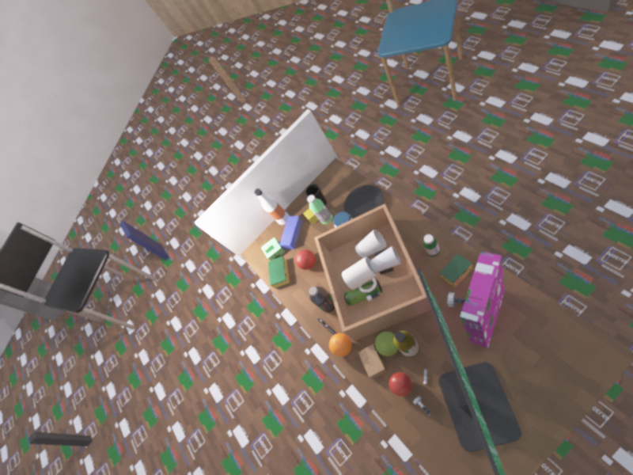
Input: How far are the cup at pixel <316, 192> and the monitor at pixel <485, 396> from each other? [metres]
Output: Around 1.01 meters, point to point.
Input: At what distance from the camera does the monitor at pixel <485, 396> appear? [metres]
Output: I'd say 1.17 meters.
Input: What is the range offset of point <212, 283> behind the cup at pixel <316, 192>? [metres]
Output: By about 1.03 meters.
Input: Please report the distance between the lens and point <343, 193>. [metres]
Output: Approximately 1.75 meters.
Input: Could you check if the box at pixel <483, 299> is closer to the camera than 0.77 meters?
Output: no
